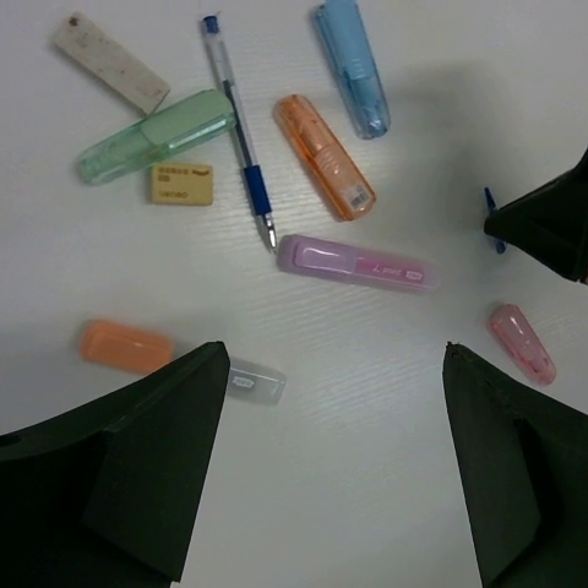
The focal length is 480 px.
Q1. If the image were flipped only top to bottom, which side of the yellow eraser would the lilac marker at (305, 256) be on, right or left?
A1. right

Q2. Drawing a vertical divider line midway between the yellow eraser and the orange marker at (316, 146), which side of it is the orange marker at (316, 146) on, right or left?
A2. right

